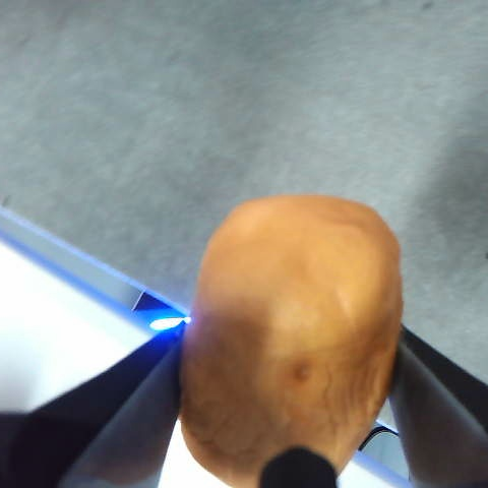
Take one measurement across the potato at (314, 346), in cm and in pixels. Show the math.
Physical span ≈ 4.9 cm
Endpoints: (189, 324), (392, 361)
Span in the image = √((392 − 189)² + (361 − 324)²) = 206 px
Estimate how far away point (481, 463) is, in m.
0.080
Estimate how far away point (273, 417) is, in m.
0.096
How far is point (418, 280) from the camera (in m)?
0.301
